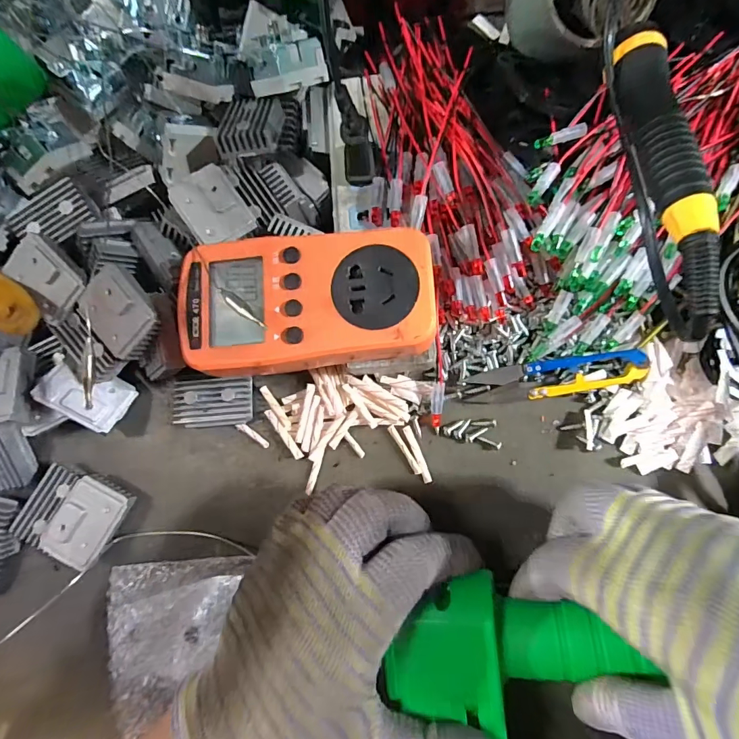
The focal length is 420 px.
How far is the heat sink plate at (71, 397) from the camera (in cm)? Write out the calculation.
Edges: (43, 375), (125, 415)
True size across the view ≈ 5.5 cm
Size in the image = sqrt((125 - 43)^2 + (415 - 375)^2) = 91 px
Distance from the camera = focal length * true size / size in the image = 420 * 5.5 / 91 = 25.4 cm
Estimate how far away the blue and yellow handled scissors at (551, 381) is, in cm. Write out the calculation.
Edges: (460, 391), (648, 365)
True size across the view ≈ 11.1 cm
Size in the image = sqrt((648 - 460)^2 + (391 - 365)^2) = 190 px
Distance from the camera = focal length * true size / size in the image = 420 * 11.1 / 190 = 24.5 cm
